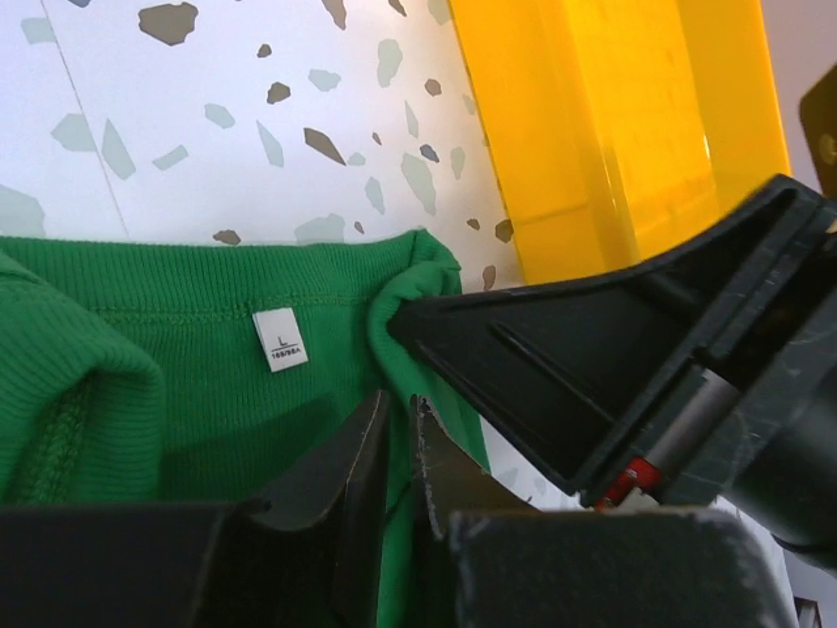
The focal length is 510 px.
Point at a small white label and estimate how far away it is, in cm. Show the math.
Location: (277, 327)
Opposite edges: (271, 311), (289, 367)
Span in pixels = √((289 − 271)² + (367 − 311)²) = 59 px
Real span ≈ 1.8 cm
Depth = focal length × real span ÷ span in pixels = 510 × 1.8 ÷ 59 = 15.6 cm
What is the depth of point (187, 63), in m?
0.150
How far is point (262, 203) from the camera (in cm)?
16.2
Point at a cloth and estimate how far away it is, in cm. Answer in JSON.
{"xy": [140, 393], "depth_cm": 11.2}
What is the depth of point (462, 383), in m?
0.161
